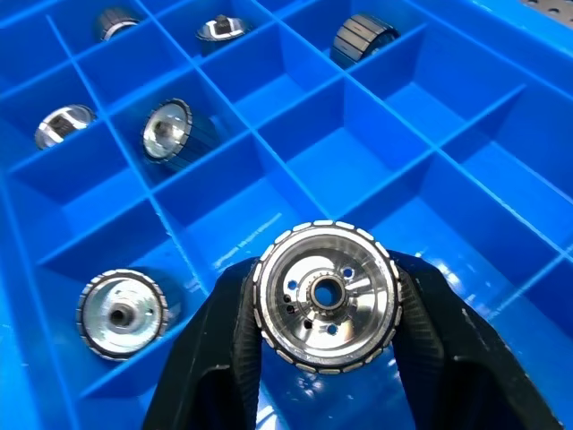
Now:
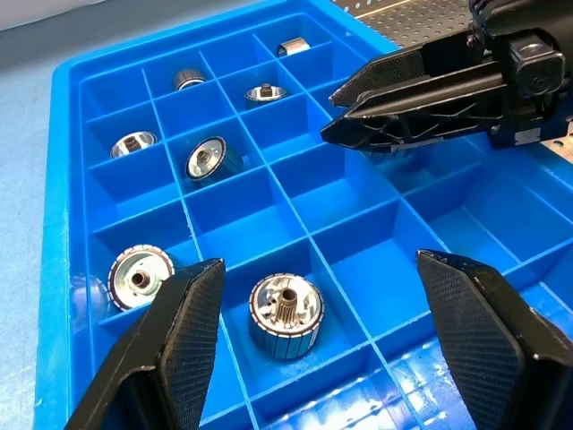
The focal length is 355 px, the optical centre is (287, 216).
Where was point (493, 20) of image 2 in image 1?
out of view
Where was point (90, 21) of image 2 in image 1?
out of view
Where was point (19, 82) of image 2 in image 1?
out of view
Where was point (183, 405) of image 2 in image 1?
on the gripper
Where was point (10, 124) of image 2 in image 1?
out of view
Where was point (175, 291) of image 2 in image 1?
on the gripper
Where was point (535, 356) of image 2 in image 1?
on the gripper
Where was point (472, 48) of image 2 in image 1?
out of view
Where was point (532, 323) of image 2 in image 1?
on the gripper
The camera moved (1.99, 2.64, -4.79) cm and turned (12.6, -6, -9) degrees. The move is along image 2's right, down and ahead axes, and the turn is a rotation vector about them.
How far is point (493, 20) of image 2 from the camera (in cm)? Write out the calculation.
Match in image 1: out of view, so can't triangulate
Estimated depth ≈ 13.3 cm
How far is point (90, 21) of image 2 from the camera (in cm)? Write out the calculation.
Match in image 1: out of view, so can't triangulate
Estimated depth ≈ 43.9 cm
